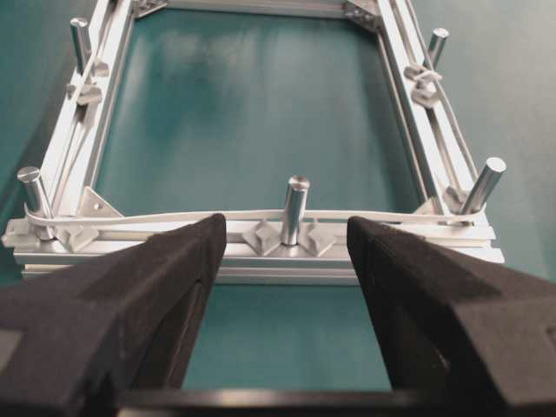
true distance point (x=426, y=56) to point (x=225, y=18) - 220 millimeters
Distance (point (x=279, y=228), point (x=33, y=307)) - 273 millimeters
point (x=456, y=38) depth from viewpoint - 573 millimeters
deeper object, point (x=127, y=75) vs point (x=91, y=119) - Point (x=127, y=75)
